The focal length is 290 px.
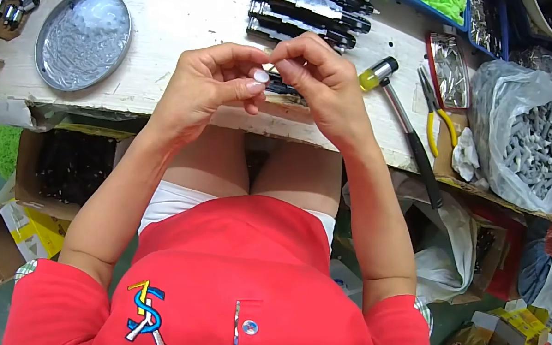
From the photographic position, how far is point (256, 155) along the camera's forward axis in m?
0.561

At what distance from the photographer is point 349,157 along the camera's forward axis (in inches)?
10.07

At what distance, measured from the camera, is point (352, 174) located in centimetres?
27.8

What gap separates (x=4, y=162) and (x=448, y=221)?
148.5 cm

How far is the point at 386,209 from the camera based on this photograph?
0.277 meters

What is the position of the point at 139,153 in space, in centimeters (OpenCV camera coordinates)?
(-12.0, -1.8, 23.1)

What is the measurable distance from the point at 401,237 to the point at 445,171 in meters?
0.177

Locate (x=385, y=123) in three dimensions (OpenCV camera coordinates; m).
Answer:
(0.154, -0.068, 0.371)

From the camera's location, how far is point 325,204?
0.488 metres

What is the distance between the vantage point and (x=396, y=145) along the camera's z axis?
37.9 cm

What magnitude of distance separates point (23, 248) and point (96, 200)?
0.604 m

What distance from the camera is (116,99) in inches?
11.87

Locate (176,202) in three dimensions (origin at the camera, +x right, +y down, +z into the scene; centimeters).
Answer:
(-15.9, 4.8, 43.5)

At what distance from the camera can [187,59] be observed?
0.724ft

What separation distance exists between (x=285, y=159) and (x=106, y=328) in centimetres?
41.9

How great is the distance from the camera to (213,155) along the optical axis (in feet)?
1.550

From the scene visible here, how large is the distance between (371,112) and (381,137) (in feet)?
0.120
